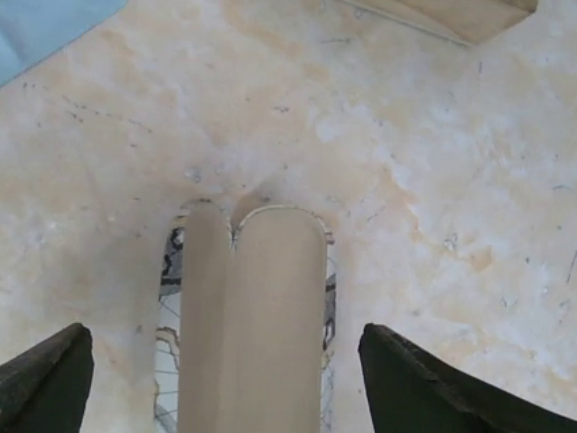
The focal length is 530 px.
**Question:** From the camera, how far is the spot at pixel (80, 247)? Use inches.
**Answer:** 10.7 inches.

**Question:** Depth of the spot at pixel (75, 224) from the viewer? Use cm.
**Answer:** 27.1 centimetres.

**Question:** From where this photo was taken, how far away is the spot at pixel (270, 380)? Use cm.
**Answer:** 30.1 centimetres.

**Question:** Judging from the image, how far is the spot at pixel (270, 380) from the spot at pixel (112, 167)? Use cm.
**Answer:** 14.9 centimetres.

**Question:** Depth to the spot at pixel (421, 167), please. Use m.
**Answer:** 0.348 metres.

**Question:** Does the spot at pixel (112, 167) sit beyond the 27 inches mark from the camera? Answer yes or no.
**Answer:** No.

